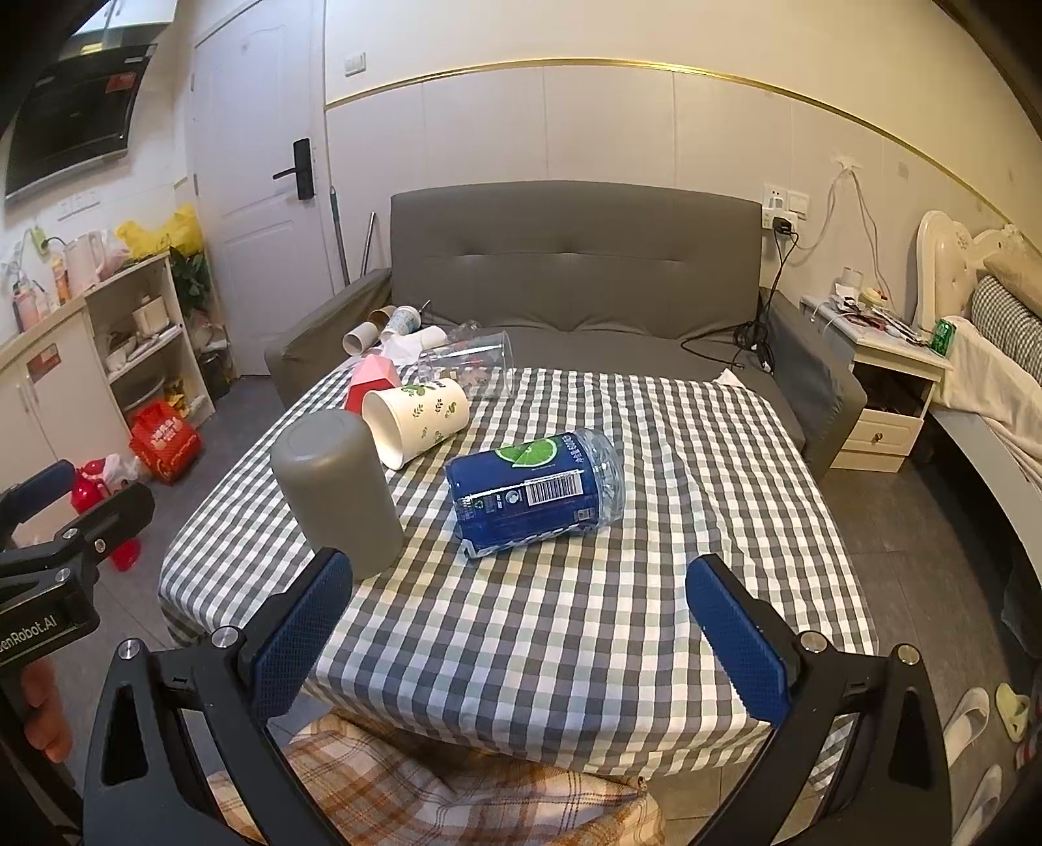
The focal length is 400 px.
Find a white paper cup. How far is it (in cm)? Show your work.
Pixel: (410, 418)
Endpoints: (405, 385), (431, 446)
Span in pixels = √((431 − 405)² + (446 − 385)²) = 66 px
Real span ≈ 5.8 cm
Depth = focal length × real span / span in pixels = 400 × 5.8 / 66 = 35.2 cm
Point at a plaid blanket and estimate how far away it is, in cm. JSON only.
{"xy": [385, 764], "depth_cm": 24.0}
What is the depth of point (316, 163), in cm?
110.3
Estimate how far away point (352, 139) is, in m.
1.04
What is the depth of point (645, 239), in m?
1.01
